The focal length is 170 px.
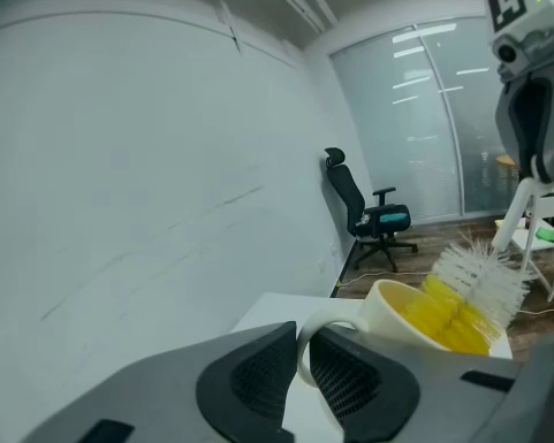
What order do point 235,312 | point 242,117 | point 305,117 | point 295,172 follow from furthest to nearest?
1. point 305,117
2. point 295,172
3. point 242,117
4. point 235,312

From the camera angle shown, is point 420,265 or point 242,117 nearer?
point 242,117

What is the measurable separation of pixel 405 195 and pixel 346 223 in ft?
3.054

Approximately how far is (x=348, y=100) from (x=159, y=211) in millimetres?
2298

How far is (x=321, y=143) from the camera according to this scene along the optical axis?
5.474 feet

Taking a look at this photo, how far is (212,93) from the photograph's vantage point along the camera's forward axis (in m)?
0.756

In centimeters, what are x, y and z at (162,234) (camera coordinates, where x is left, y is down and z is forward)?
(37.7, 3.5, 53.2)

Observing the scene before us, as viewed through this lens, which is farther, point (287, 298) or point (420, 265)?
point (420, 265)

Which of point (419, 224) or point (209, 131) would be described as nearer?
point (209, 131)

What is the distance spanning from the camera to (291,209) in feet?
3.614

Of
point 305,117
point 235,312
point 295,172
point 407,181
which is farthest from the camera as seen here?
point 407,181

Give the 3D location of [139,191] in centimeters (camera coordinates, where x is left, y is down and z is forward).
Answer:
(43.8, -10.3, 49.4)

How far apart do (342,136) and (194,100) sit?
1832 mm

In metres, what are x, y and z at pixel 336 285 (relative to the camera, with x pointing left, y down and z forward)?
(-0.539, 0.585, 1.449)

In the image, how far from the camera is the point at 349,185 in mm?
1610

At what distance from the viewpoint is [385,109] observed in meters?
1.644

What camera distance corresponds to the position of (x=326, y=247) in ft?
4.589

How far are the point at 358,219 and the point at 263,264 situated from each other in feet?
3.660

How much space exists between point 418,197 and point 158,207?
2.503m

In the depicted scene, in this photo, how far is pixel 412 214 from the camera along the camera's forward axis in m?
1.891

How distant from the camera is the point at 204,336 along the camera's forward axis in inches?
21.51

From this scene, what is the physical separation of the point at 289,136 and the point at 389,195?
1583mm

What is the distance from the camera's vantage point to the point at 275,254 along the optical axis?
36.30 inches
